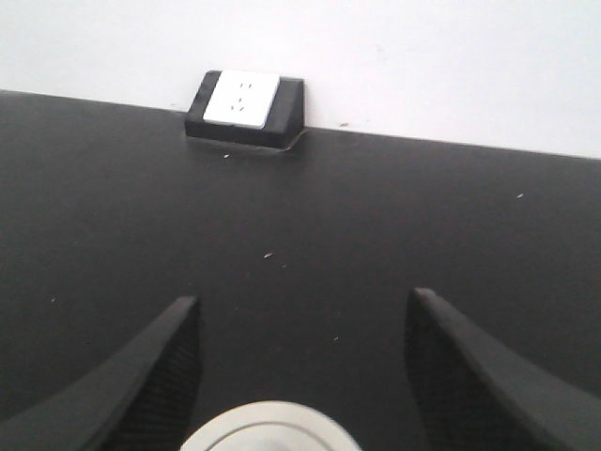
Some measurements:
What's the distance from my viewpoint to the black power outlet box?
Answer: Approx. 0.611 metres.
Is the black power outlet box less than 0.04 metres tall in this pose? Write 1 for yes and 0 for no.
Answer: 0
